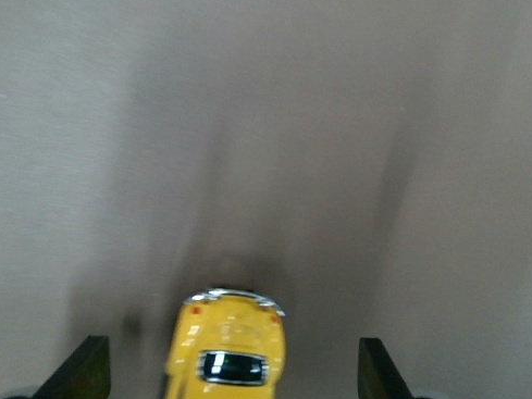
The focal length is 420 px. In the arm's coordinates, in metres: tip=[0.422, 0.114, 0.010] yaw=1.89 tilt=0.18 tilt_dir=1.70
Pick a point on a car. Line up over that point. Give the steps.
Car: at (223, 368)
Going straight down, the gripper lands at: (235, 347)
Gap right in the picture ≈ -0.005 m
Gap up in the picture ≈ -0.003 m
Picture right, in the arm's axes = (cos(yaw), sin(yaw)) = (cos(1.89), sin(1.89)) = (-0.314, 0.949)
Picture up, in the arm's axes = (-sin(yaw), cos(yaw)) = (-0.949, -0.314)
Move = gap right × picture right + gap up × picture up = -0.005 × (-0.314, 0.949) + (-0.003) × (-0.949, -0.314) = (0.004, -0.004) m
Target = tip + move = (0.422, 0.114) + (0.004, -0.004) = (0.426, 0.110) m
Distance to move = √(0.004² + (-0.004)²) = 0.006 m
Lined up before moving (within 0.02 m)? 0.006 < 0.02, so yes
